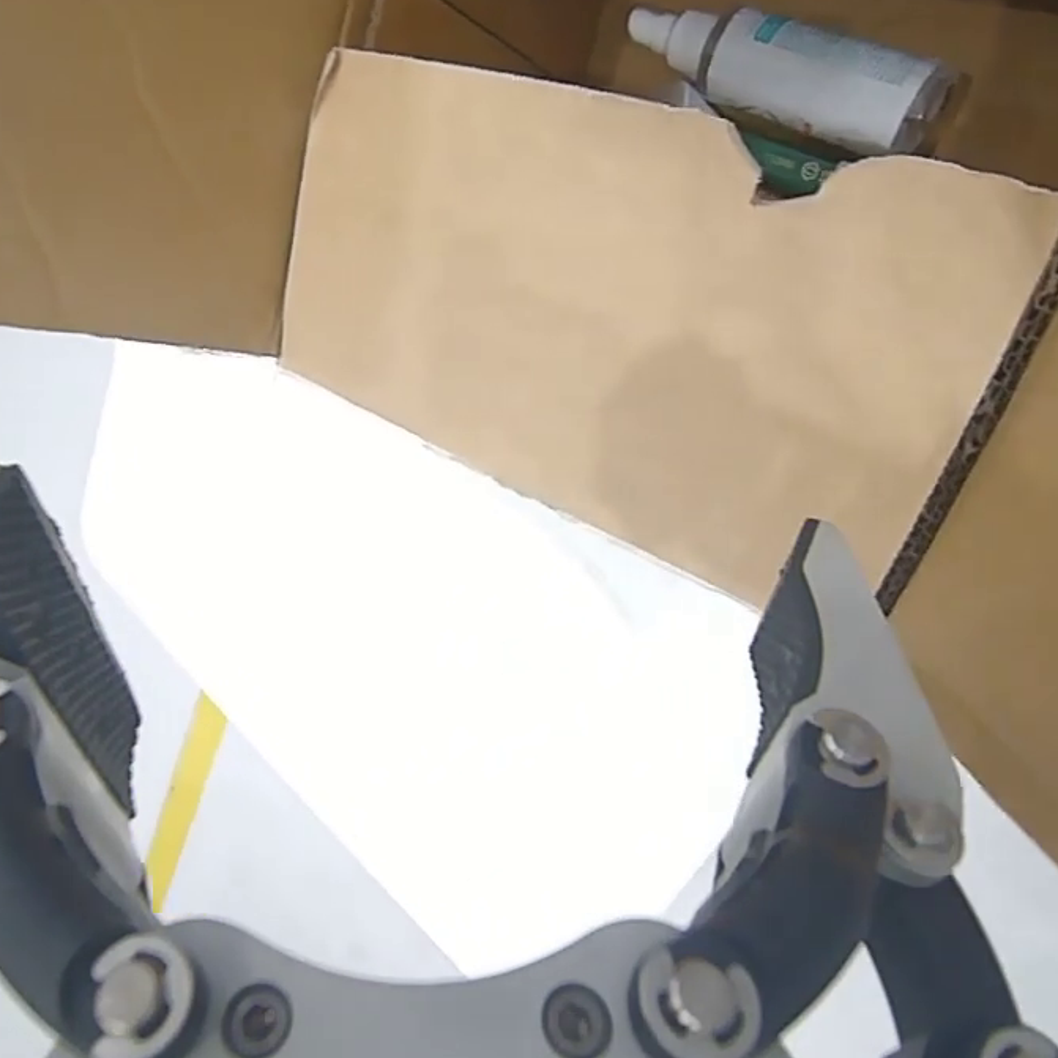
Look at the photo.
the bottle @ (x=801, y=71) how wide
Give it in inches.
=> Looks like 1.5 inches.
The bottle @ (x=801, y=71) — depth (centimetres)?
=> I'd estimate 29.9 centimetres.
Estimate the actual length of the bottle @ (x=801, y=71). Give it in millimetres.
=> I'd guess 142 millimetres.
